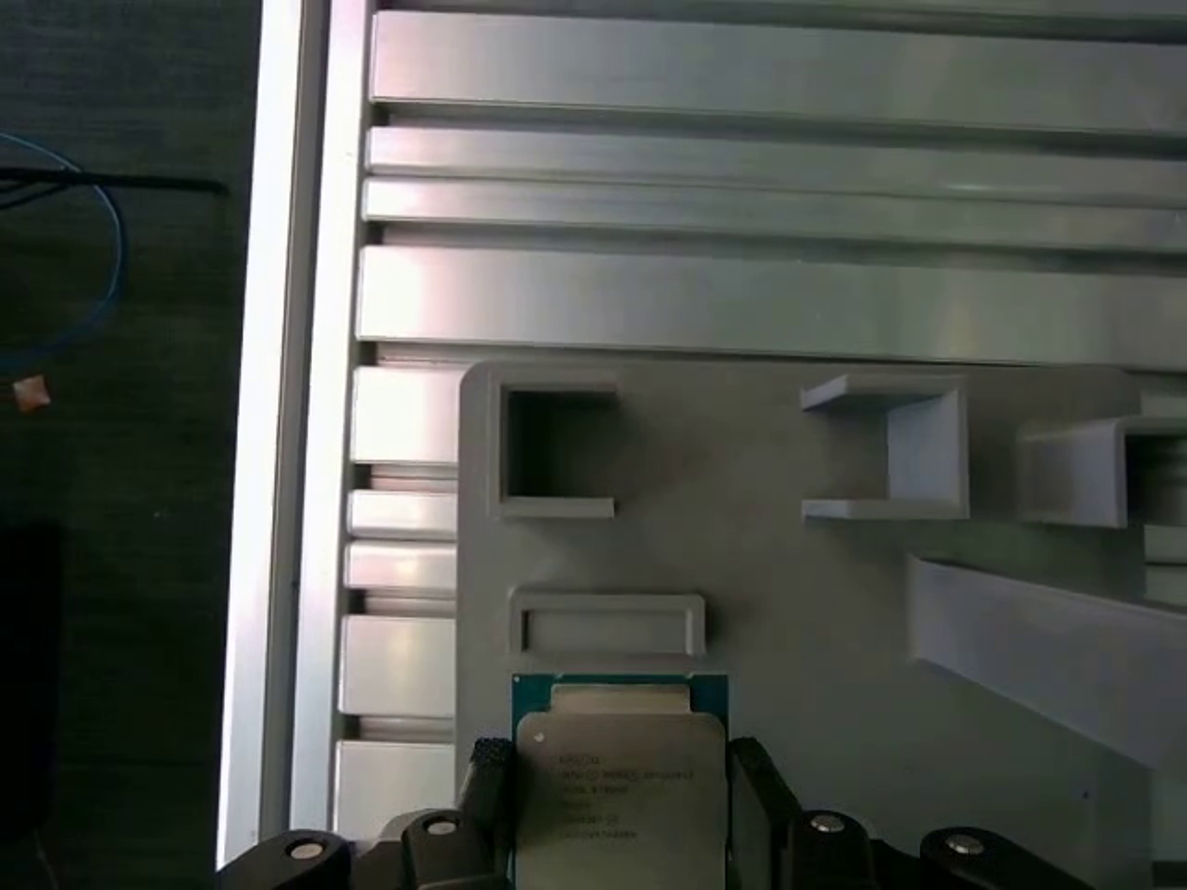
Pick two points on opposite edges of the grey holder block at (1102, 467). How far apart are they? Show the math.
True size ≈ 2.8 cm
Opposite edges: (1102, 419), (1102, 525)
Size in pixels = 525 - 419 = 106 px
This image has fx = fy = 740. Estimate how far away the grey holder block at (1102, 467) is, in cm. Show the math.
Depth = focal length * true size / size in pixels = 740 * 2.8 / 106 = 19.5 cm
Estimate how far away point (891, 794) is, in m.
0.23
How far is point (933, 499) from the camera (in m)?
0.20
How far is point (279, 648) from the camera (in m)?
0.23
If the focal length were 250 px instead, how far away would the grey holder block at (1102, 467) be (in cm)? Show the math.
Depth = focal length * true size / size in pixels = 250 * 2.8 / 106 = 6.6 cm
